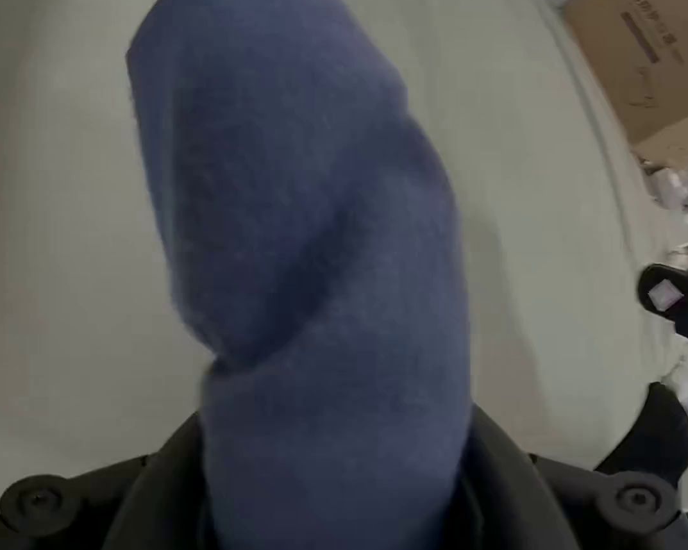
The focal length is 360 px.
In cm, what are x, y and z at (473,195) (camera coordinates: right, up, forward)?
(11.6, 6.8, 30.6)

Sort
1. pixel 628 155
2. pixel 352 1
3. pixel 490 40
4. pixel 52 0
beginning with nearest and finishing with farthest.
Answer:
pixel 52 0 < pixel 352 1 < pixel 490 40 < pixel 628 155

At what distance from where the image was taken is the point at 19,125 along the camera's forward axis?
0.134 metres

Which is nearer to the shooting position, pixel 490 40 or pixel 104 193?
pixel 104 193

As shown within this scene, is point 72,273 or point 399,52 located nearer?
point 72,273

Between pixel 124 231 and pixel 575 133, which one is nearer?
pixel 124 231

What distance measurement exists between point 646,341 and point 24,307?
2.577 feet

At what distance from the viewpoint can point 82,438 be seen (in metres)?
0.133

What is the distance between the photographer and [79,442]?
0.132 meters

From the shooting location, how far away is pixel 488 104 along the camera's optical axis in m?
0.366

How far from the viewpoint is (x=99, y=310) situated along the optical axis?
150 millimetres

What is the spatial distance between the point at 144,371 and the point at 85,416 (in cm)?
3.8

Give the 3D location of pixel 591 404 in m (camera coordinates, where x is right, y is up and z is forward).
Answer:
(0.285, -0.163, 0.352)

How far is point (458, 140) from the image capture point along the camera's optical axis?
12.47 inches

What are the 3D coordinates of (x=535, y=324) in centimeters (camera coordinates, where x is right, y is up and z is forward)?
(18.0, -5.2, 31.6)

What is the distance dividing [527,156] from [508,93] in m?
0.100

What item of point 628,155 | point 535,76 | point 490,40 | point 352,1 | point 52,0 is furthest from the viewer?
point 628,155

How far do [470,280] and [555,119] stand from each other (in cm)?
39.3

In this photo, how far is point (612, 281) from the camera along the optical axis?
1.474 ft

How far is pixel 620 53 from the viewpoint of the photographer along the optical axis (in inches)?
30.77

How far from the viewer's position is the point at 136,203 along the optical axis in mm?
167

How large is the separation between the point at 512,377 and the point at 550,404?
2.88 inches

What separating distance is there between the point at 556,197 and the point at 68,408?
50.0cm
